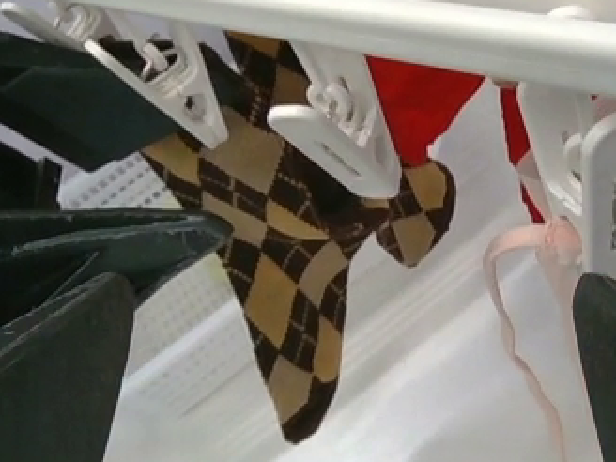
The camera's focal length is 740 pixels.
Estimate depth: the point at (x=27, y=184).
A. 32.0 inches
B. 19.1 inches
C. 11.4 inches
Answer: C. 11.4 inches
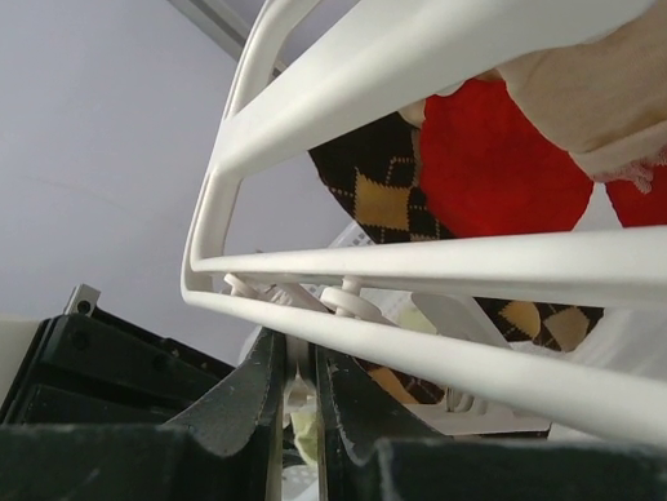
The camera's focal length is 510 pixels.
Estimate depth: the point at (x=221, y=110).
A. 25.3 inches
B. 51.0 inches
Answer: A. 25.3 inches
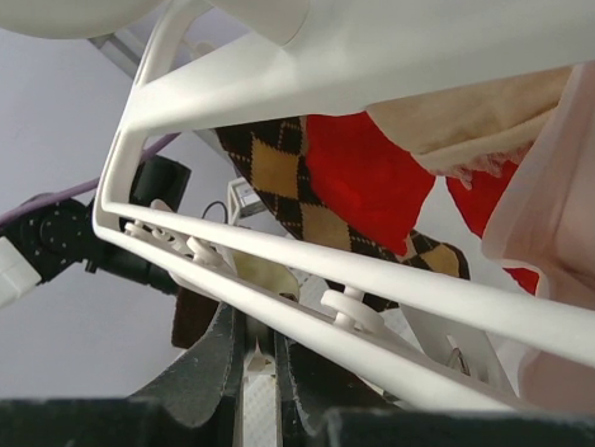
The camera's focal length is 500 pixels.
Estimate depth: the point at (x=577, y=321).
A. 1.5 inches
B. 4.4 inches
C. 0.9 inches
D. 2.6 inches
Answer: D. 2.6 inches
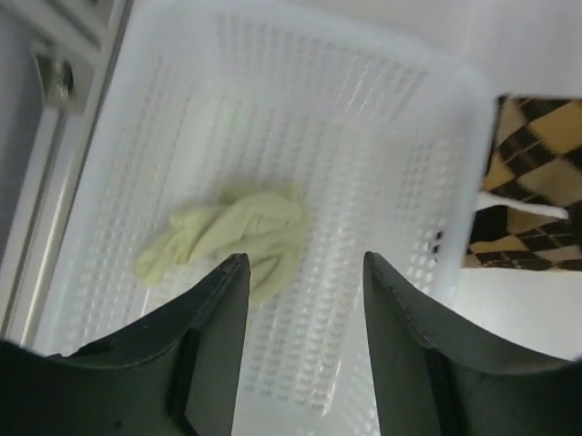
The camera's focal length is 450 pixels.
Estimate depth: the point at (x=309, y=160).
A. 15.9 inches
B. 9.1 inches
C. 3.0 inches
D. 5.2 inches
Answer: A. 15.9 inches
